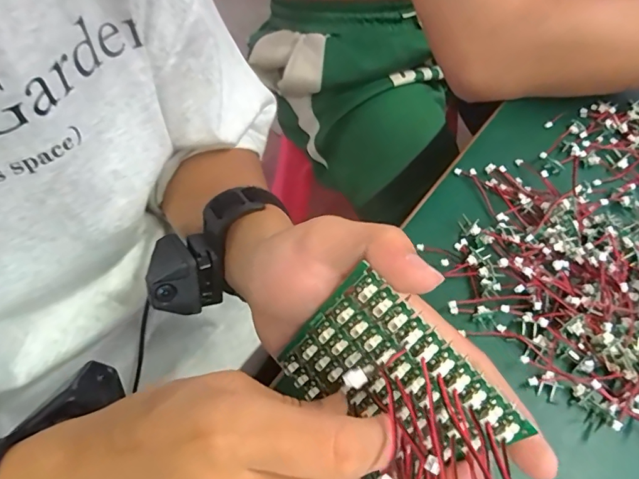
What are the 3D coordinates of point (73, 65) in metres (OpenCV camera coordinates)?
(-0.122, -0.085, 0.224)

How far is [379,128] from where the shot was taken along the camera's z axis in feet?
2.046

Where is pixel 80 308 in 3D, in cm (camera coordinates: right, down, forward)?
(-17.6, 5.1, 32.6)

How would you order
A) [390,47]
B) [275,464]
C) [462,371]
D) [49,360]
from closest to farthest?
[275,464], [462,371], [49,360], [390,47]

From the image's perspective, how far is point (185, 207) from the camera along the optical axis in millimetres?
362

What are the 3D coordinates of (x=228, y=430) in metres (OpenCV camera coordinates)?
(-0.029, 0.060, 0.138)

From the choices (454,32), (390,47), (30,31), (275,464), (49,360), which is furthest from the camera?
(390,47)

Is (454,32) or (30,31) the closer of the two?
(30,31)

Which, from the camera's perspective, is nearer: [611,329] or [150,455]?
[150,455]

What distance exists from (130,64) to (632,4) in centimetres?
36.9

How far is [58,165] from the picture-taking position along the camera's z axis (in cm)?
23.7

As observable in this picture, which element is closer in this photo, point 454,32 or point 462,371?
point 462,371

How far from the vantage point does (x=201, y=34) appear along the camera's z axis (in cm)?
28.2

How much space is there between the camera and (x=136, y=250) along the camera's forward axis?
363mm

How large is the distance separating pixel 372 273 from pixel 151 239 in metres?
0.268

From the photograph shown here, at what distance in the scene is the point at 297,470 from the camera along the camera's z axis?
13.5 centimetres

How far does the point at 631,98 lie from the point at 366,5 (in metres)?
0.358

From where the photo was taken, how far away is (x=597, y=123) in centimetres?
39.2

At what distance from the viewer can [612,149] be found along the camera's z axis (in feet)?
1.221

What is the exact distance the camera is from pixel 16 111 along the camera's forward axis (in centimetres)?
21.0

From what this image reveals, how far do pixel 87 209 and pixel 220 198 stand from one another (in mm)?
78

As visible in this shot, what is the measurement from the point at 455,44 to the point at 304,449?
0.360 meters

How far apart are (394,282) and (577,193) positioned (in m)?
0.231
